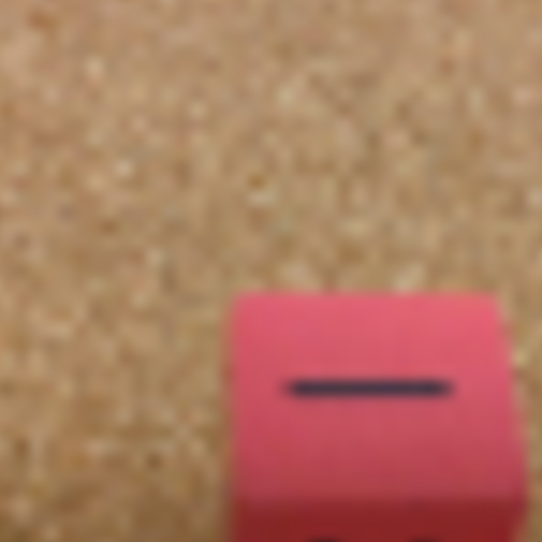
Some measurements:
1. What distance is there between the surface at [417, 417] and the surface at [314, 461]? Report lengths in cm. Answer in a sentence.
The surface at [314, 461] lies at a distance from the surface at [417, 417] of about 1.2 centimeters.
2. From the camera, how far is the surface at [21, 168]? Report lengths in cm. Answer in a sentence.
The surface at [21, 168] appears at a camera distance of 23.1 centimeters.
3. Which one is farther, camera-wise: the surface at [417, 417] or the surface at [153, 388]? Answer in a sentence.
Of the surface at [417, 417] and the surface at [153, 388], the one farther from the camera is the surface at [153, 388].
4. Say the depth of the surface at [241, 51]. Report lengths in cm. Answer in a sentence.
The distance between the lens and the surface at [241, 51] is 25.2 centimeters.
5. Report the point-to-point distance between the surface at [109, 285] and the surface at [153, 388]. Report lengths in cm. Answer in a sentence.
The segment joining the surface at [109, 285] and the surface at [153, 388] has a length of 1.9 centimeters.
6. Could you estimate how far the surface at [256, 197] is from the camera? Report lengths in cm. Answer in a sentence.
From the viewpoint of this photo, the surface at [256, 197] is 22.6 centimeters away.
